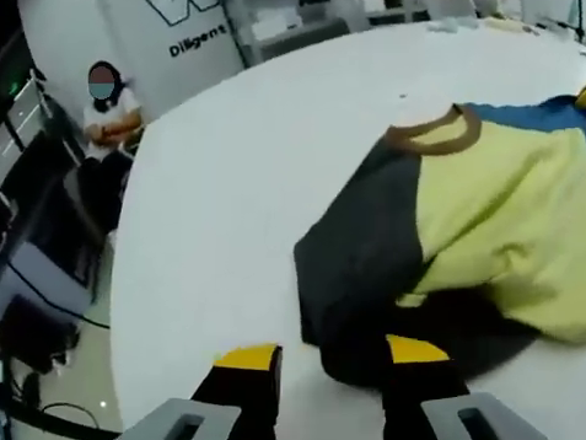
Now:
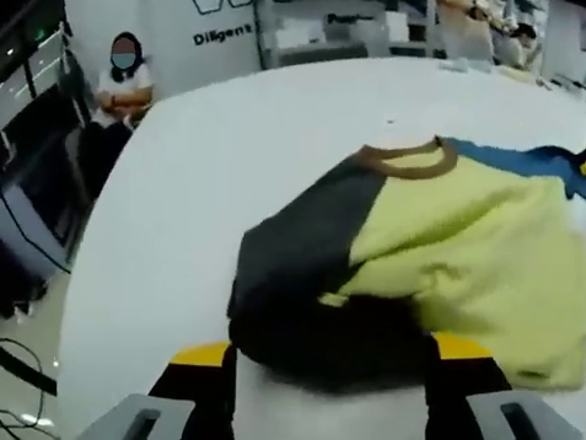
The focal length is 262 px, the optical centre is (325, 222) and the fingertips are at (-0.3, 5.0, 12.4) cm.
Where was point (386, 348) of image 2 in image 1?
[470, 337]
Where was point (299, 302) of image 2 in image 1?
[378, 311]
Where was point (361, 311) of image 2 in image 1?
[437, 306]
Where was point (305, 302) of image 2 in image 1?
[384, 309]
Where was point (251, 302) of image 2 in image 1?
[332, 323]
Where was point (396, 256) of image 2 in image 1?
[461, 241]
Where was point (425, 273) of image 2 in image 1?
[497, 255]
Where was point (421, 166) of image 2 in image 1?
[450, 139]
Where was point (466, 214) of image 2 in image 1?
[508, 182]
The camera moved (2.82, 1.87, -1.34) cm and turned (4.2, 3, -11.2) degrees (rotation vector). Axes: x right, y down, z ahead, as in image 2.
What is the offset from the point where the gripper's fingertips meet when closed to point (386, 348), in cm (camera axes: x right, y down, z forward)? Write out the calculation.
Match in image 1: (470, 337)
Lens distortion: too large to triangulate
Depth by eye ~ 14.2 cm
Right of the camera ~ 3.7 cm
Down from the camera ~ 7.6 cm
From the fingertips = (right, down, depth) - fingertips = (3.7, 7.6, 14.2) - (-0.3, 5.0, 12.4) = (4.0, 2.6, 1.8) cm
Is that point where the fingertips would close? no
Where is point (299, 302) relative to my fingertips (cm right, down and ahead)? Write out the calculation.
Match in image 1: (378, 311)
Lens distortion: too large to triangulate
Depth by eye ~ 15.3 cm
Right of the camera ~ -1.6 cm
Down from the camera ~ 4.9 cm
From the fingertips = (right, down, depth) - fingertips = (-1.6, 4.9, 15.3) - (-0.3, 5.0, 12.4) = (-1.3, -0.1, 2.9) cm
Is that point where the fingertips would close? no
